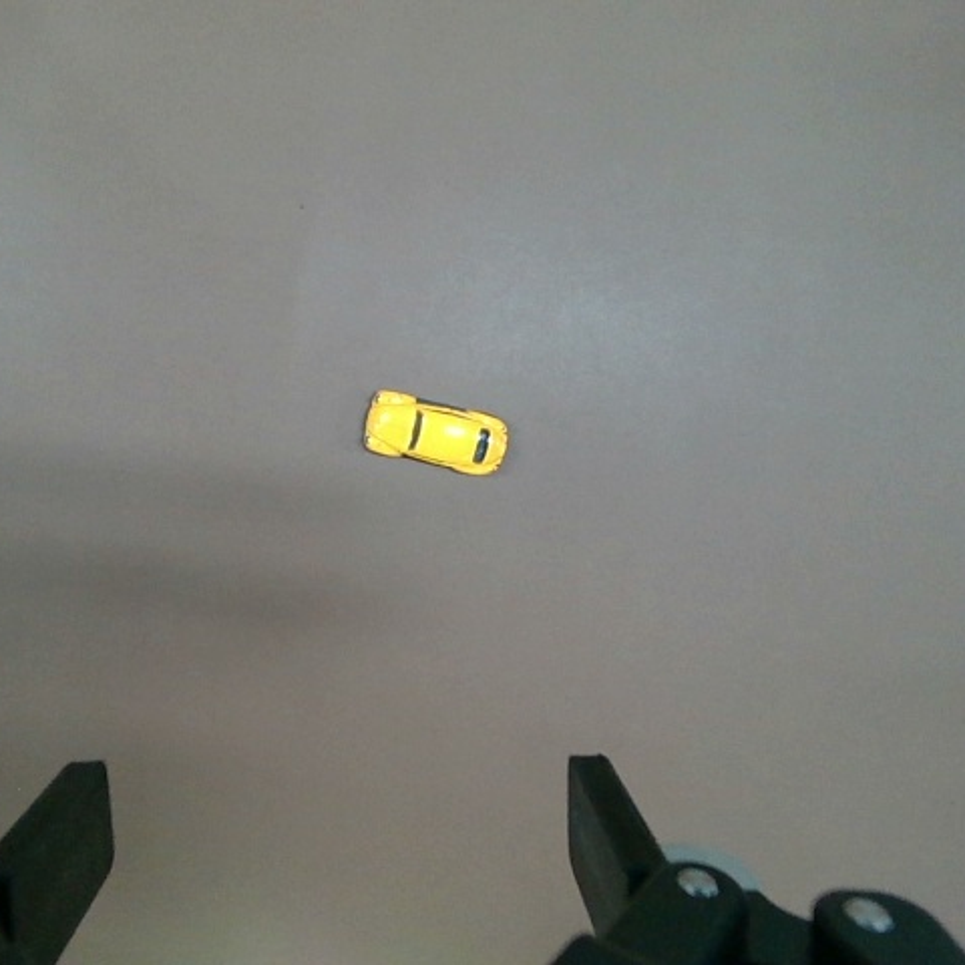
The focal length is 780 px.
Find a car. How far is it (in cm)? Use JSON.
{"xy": [465, 441], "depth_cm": 58.0}
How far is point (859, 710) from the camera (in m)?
0.62
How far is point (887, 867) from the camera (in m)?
0.64
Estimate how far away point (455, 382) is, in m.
0.60
